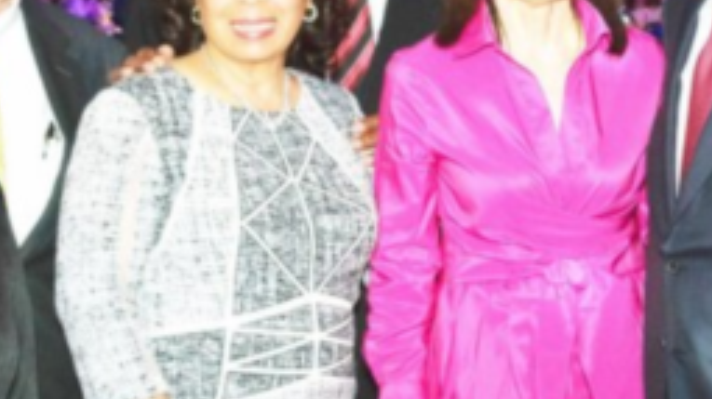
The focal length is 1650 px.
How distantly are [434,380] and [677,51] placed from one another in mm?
641

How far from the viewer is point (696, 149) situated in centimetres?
240

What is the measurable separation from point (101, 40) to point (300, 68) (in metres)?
0.36

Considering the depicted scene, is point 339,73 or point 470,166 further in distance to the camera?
point 339,73

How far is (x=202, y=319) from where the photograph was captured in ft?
7.90

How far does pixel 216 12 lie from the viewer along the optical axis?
2.47 m

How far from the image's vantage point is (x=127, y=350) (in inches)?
92.3

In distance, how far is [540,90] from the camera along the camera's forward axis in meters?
2.52

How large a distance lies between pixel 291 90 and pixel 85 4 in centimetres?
740

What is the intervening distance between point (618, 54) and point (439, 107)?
30 centimetres

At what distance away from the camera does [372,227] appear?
2554mm

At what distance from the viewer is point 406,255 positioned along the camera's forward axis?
254 cm

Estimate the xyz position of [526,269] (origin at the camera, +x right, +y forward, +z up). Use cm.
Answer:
(26, 251, -11)

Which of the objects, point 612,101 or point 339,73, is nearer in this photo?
point 612,101

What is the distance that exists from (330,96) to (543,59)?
340mm

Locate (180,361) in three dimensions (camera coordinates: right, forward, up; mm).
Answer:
(-254, 2415, -234)

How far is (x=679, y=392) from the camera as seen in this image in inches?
97.0

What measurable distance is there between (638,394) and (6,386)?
0.97m

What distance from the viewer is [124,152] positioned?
7.78ft

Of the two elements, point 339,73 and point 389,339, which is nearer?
point 389,339

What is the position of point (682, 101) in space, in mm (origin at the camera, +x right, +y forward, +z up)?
(499, 2497, 149)
